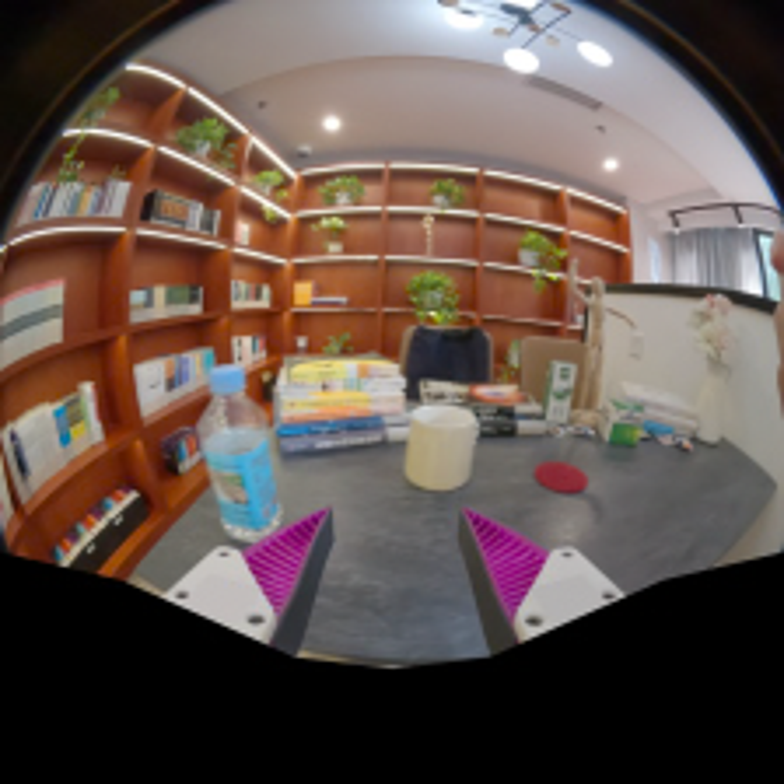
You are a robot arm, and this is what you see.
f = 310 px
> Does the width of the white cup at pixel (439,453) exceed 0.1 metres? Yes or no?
no
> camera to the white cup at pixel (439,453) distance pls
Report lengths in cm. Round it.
~36 centimetres
